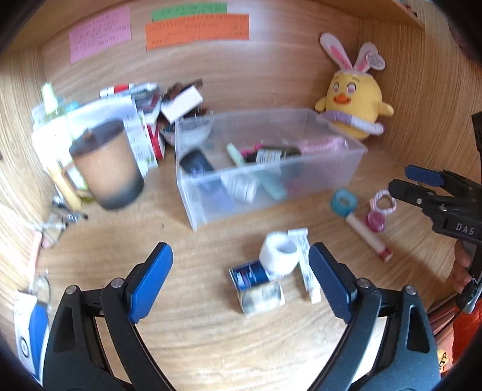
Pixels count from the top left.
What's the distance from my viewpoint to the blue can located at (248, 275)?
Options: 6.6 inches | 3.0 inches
6.6 inches
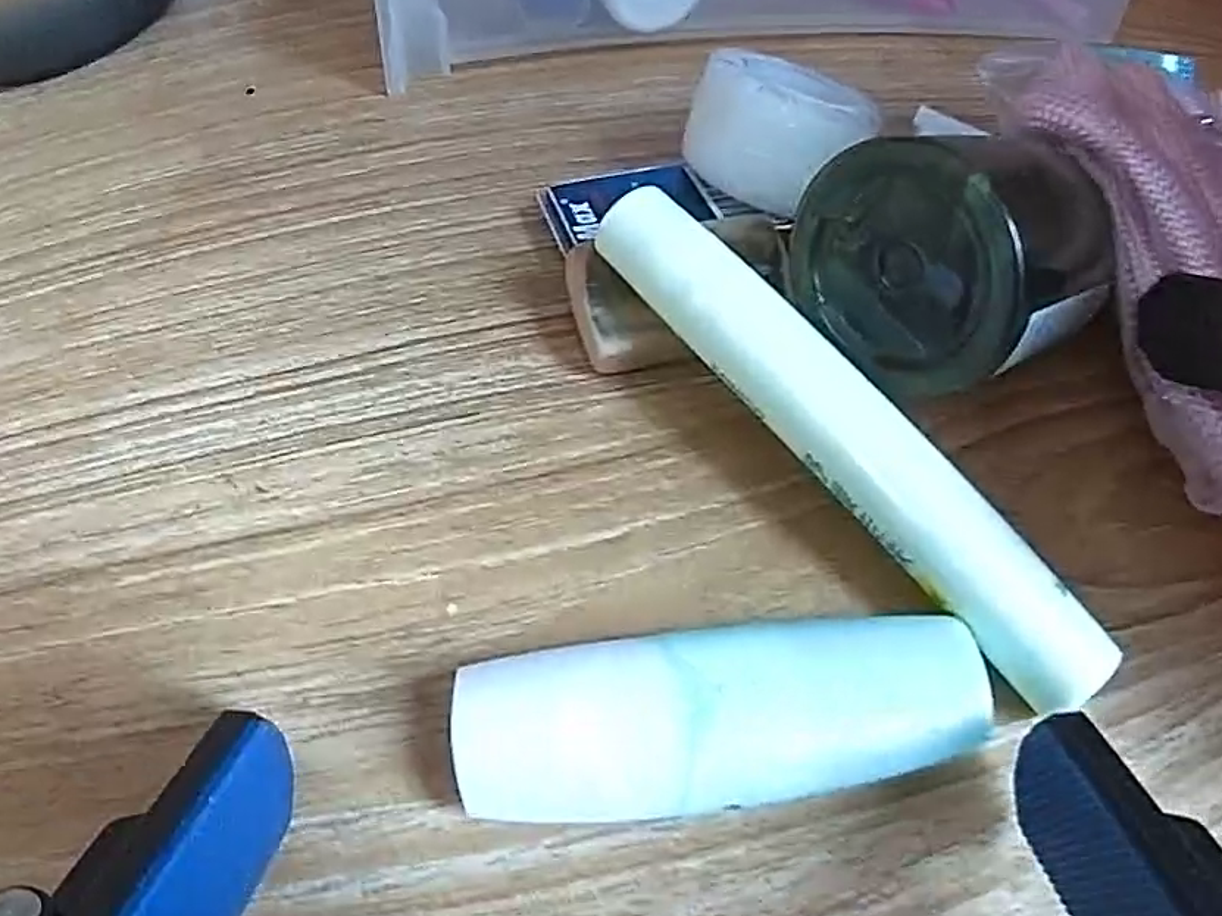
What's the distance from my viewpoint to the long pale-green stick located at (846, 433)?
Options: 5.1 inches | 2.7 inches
5.1 inches
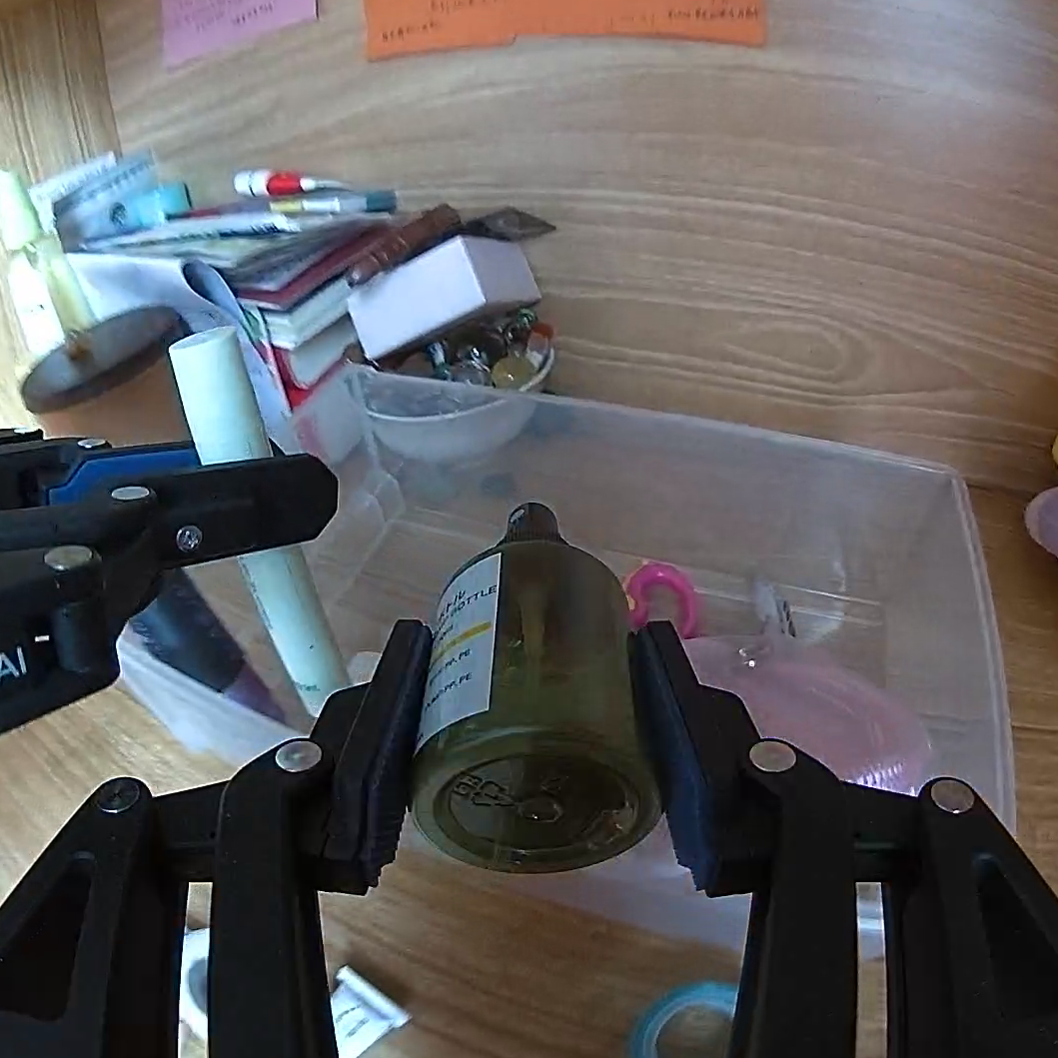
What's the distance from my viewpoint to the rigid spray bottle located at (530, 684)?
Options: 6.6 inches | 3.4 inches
3.4 inches
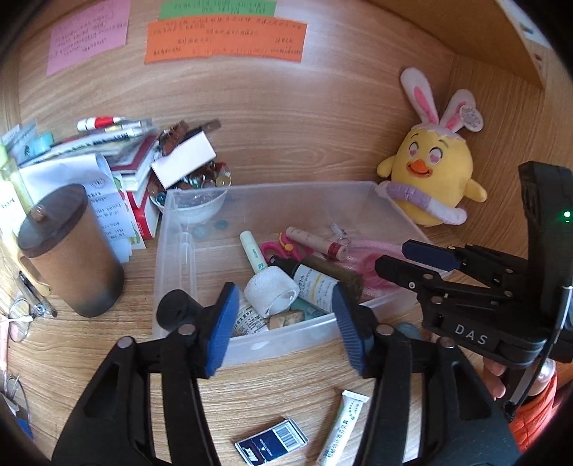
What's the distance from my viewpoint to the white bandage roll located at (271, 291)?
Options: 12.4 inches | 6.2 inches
6.2 inches
